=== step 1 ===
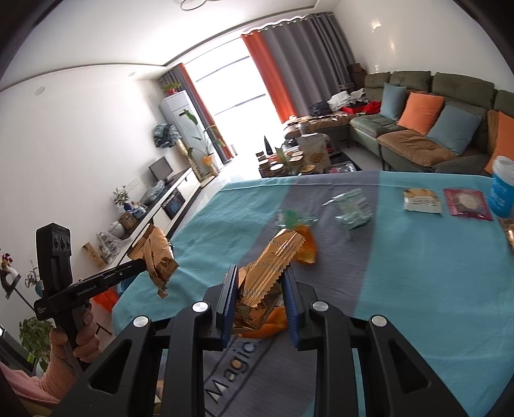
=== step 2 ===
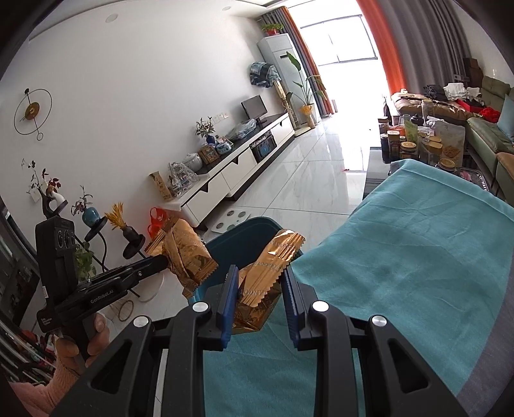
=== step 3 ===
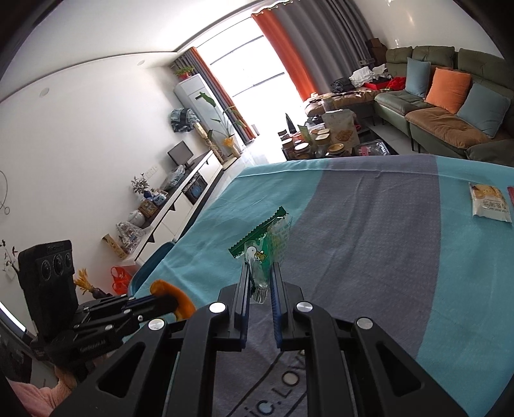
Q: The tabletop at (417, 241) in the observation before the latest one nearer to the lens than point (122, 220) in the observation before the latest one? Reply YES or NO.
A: YES
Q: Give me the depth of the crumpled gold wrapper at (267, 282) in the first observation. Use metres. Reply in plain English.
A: The crumpled gold wrapper at (267, 282) in the first observation sits about 0.1 m away.
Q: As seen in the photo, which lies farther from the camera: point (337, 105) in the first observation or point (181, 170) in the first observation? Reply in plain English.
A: The more distant is point (181, 170) in the first observation.
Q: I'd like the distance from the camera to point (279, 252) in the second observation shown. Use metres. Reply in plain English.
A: About 0.1 m.
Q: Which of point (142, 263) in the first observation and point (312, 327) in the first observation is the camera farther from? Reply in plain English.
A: Point (142, 263) in the first observation, by depth.
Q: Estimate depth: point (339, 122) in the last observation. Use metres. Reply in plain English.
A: 0.8 m, roughly.
